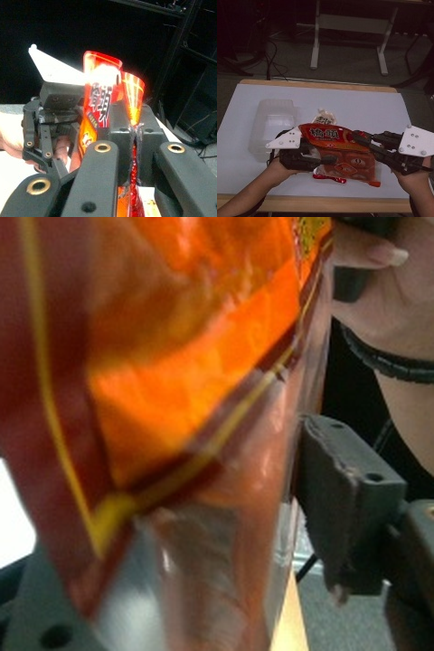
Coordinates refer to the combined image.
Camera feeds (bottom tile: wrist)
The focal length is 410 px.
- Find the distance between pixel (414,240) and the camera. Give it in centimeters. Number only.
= 20.4
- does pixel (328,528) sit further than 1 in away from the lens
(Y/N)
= Y
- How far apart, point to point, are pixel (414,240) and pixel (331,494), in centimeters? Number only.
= 17.7
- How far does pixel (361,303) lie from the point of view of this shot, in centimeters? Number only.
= 23.7
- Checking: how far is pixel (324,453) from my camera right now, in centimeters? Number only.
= 8.8
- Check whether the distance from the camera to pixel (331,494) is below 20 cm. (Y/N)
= Y
